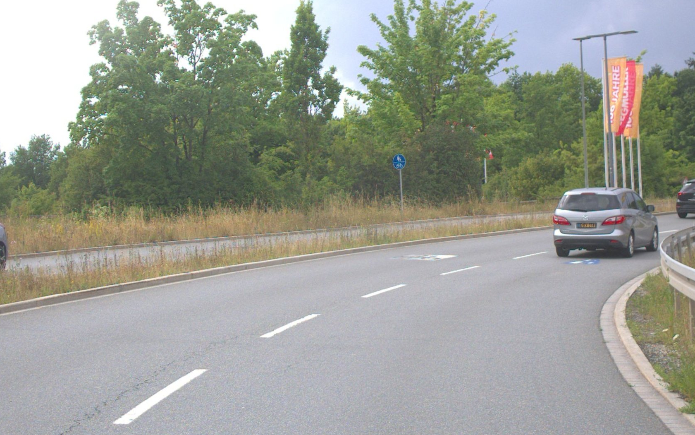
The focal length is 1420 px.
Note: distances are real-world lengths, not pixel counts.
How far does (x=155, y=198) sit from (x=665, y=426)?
143 ft

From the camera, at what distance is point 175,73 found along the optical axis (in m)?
50.9

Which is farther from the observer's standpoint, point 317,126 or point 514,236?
point 317,126

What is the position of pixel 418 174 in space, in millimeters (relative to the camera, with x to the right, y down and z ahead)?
(2991, -1798, 59984)

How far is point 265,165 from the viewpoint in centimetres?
5886

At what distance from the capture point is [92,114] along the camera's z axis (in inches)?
2105

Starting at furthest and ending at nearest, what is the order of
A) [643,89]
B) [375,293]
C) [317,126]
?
[643,89]
[317,126]
[375,293]

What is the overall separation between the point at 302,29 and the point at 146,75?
19.4 feet

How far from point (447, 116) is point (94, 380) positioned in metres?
53.4

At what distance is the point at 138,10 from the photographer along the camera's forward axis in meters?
54.2

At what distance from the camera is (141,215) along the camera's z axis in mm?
42350

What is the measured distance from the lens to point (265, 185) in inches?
2153

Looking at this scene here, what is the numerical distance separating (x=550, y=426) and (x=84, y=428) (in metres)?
3.14

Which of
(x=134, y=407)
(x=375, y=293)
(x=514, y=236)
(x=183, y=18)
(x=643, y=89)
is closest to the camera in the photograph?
(x=134, y=407)

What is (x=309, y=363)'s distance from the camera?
13.0 meters

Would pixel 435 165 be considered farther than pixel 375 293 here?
Yes

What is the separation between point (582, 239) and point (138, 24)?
90.0 ft

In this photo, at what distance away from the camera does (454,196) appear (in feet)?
202

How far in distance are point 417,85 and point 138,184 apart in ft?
57.2

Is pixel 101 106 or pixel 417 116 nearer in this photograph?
pixel 101 106

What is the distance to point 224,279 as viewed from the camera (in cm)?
2421

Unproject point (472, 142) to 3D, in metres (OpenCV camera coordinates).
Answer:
(5.50, -3.26, 62.31)

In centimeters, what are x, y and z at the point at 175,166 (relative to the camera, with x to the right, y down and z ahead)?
(-660, -193, 5416)
